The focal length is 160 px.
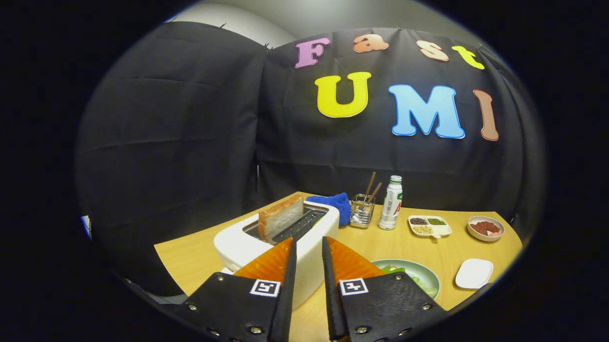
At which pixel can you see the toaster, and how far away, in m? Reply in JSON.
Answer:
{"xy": [237, 245], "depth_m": 0.157}

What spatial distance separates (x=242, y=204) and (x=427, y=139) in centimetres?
116.0

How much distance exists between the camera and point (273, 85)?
927 millimetres

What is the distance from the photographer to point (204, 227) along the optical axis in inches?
31.72

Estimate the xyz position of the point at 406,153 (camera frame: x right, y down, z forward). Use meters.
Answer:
(0.446, -0.091, 0.608)

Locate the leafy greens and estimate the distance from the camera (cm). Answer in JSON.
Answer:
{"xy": [392, 269], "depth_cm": 25.0}

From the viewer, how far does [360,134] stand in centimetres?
71.0

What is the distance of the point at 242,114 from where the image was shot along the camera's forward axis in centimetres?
93.2

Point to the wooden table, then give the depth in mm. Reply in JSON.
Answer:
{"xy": [197, 258], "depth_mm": 291}

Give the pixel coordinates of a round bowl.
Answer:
(486, 228)

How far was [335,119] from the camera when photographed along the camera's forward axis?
0.759 meters

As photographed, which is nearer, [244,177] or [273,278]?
[273,278]

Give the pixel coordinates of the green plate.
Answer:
(430,277)

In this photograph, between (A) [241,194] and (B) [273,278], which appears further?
(A) [241,194]

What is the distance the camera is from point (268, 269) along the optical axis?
85 mm

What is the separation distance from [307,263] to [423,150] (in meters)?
0.686

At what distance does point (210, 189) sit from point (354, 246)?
83.4 centimetres

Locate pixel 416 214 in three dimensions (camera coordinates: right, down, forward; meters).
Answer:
(0.473, 0.207, 0.542)

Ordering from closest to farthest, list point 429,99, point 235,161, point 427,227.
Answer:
1. point 427,227
2. point 429,99
3. point 235,161

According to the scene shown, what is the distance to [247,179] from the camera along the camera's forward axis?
105.4 cm

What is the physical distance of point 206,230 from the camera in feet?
1.490

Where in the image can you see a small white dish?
(473, 273)

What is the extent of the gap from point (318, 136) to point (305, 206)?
0.581 m
